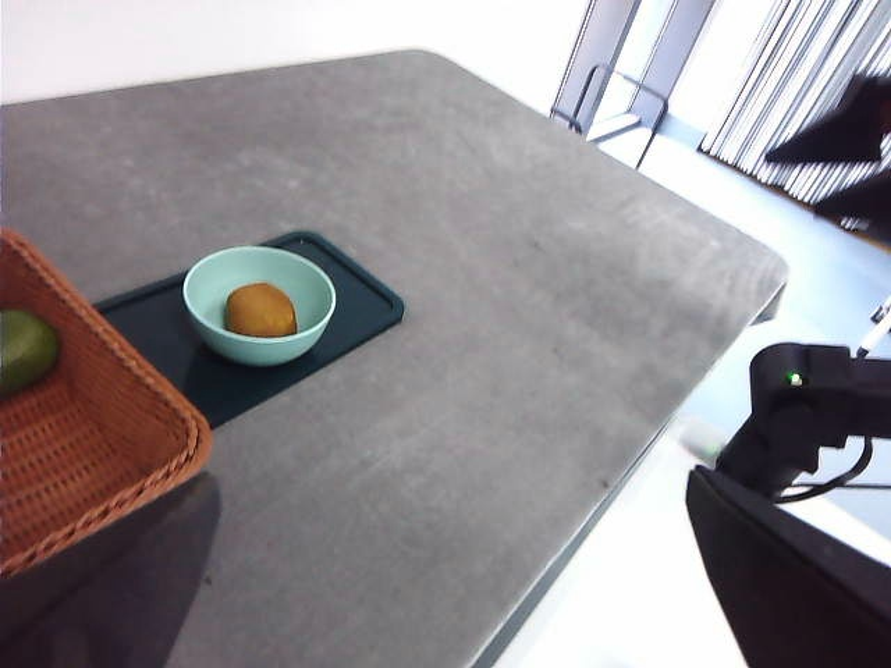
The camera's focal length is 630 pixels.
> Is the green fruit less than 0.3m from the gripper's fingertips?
nope
